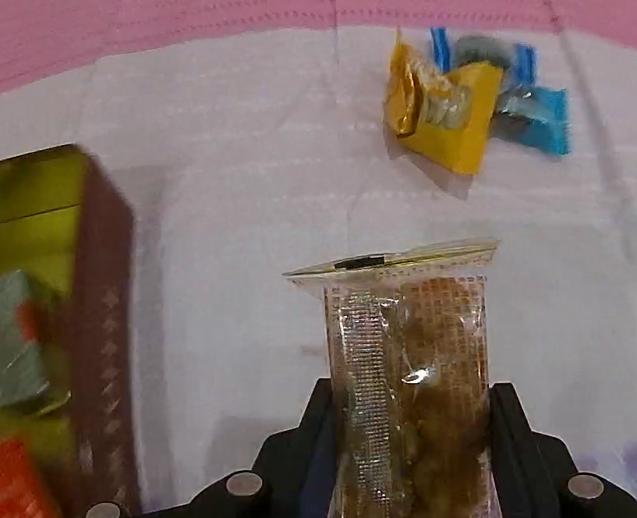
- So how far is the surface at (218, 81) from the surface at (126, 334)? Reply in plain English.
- About 14.5 cm, straight-line.
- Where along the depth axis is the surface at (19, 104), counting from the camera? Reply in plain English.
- Its depth is about 26.8 cm.
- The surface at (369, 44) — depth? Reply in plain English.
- The camera is 25.7 cm from the surface at (369, 44).
